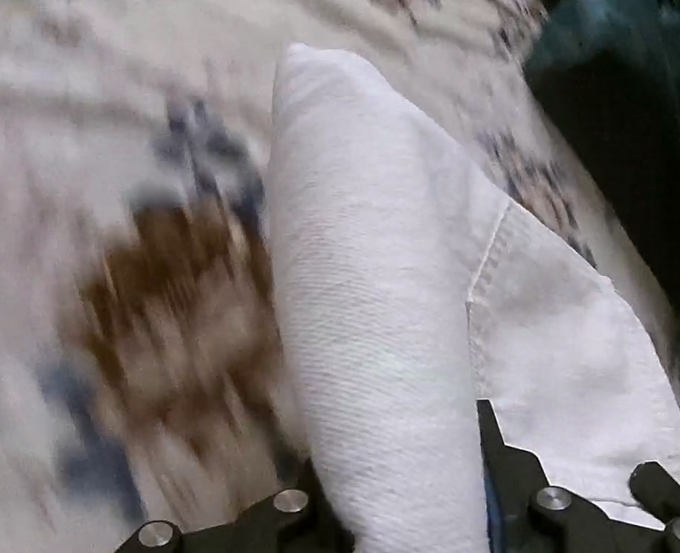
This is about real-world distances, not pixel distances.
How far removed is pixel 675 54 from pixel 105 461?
901mm

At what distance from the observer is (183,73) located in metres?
0.307

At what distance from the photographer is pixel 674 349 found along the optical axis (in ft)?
2.185

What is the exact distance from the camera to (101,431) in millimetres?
239

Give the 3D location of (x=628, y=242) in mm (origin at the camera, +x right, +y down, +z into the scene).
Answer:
(487, -62, 655)

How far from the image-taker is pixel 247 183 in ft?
1.112

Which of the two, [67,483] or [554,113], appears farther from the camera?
[554,113]

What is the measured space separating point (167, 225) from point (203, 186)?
4.3cm

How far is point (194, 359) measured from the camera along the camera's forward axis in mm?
287

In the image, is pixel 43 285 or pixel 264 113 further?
pixel 264 113

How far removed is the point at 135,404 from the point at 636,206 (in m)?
0.740

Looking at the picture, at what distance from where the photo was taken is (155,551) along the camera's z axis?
6.6cm

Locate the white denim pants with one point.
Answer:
[385, 310]

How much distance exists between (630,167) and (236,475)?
0.682 m

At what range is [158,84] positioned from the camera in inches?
11.48

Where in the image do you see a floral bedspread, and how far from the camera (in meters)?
(46, 126), 0.257 meters

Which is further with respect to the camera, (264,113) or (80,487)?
(264,113)

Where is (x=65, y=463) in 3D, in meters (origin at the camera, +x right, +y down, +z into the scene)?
(-0.171, 0.107, 0.219)

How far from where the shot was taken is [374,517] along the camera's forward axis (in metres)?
0.070
